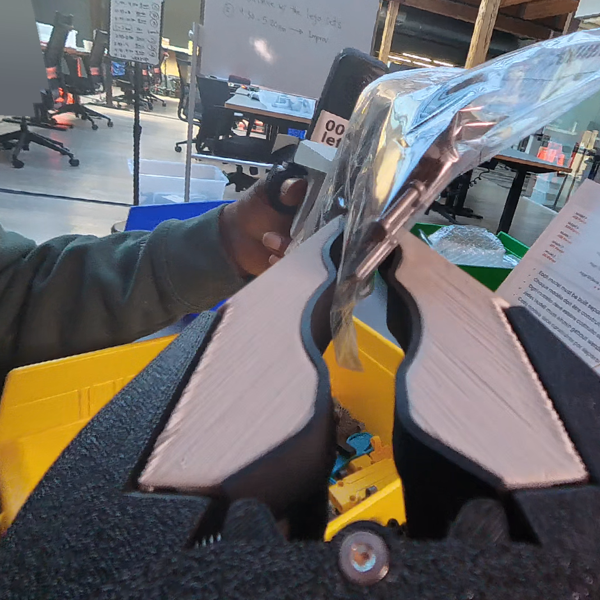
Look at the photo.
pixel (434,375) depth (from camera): 8cm
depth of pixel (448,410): 7cm
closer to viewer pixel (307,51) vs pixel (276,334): pixel (276,334)
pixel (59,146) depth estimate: 381cm
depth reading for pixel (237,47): 230cm
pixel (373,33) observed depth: 234cm
